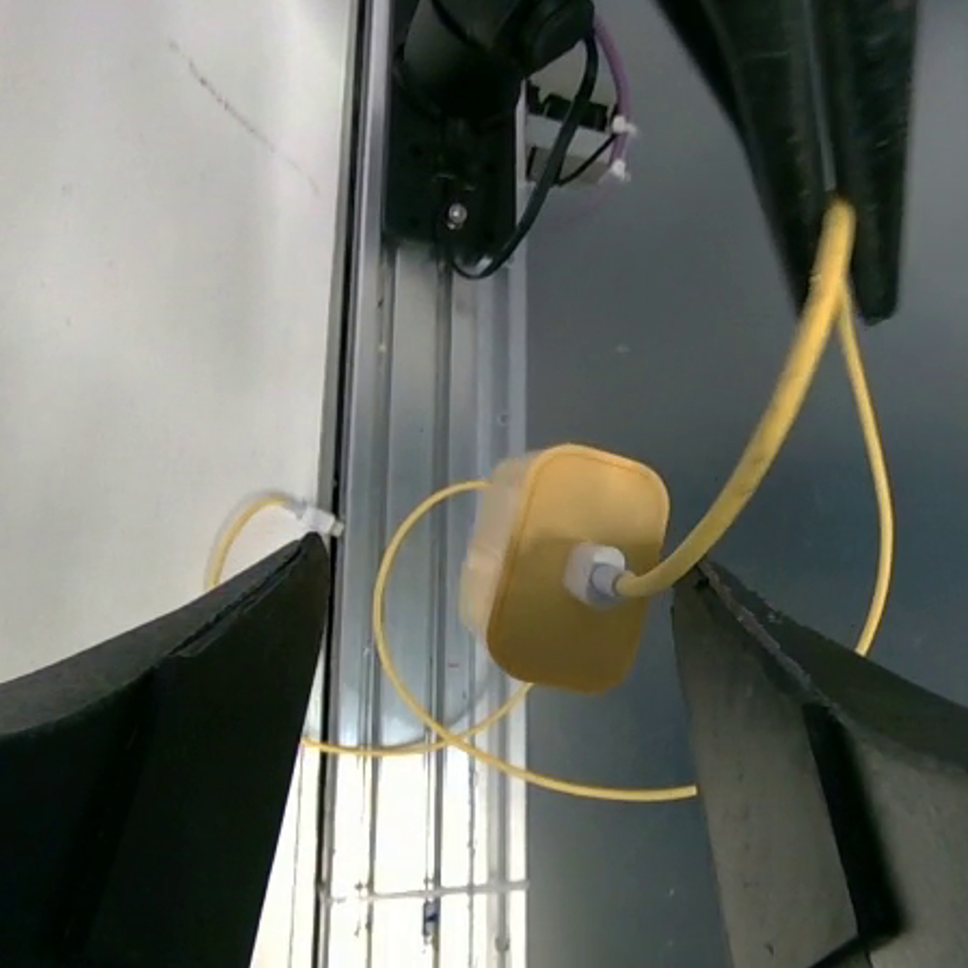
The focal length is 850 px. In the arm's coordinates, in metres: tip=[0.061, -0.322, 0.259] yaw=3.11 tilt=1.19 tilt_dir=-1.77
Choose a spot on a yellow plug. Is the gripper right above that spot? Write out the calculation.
Yellow plug: at (571, 495)
Spot straight below the gripper: (499, 564)
Gap right in the picture: about 0.009 m
Gap up in the picture: about 0.010 m
Picture right, in the arm's axes = (cos(yaw), sin(yaw)) = (cos(3.11), sin(3.11)) = (-1.000, 0.032)
Picture up, in the arm's axes = (-sin(yaw), cos(yaw)) = (-0.032, -1.000)
Move = gap right * picture right + gap up * picture up = 0.009 * (-1.000, 0.032) + 0.010 * (-0.032, -1.000) = (-0.009, -0.010) m
Goal = tip + move = (0.061, -0.322) + (-0.009, -0.010) = (0.052, -0.332) m
Distance to move = sqrt((-0.009)^2 + (-0.010)^2) = 0.013 m
Lined up (within 0.02 m)? 0.013 < 0.02, so yes
